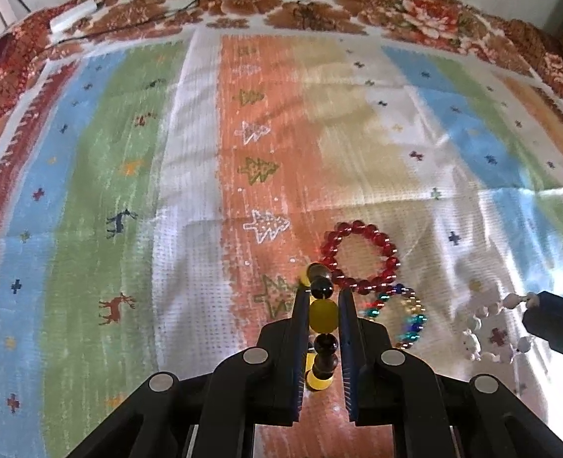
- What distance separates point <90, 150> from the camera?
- 0.313 m.
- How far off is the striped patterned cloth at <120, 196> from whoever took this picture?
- 0.282 m.
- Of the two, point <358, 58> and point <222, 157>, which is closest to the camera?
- Point <222, 157>.
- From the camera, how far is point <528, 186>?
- 0.334 m.
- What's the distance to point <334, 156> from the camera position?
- 0.331 m.
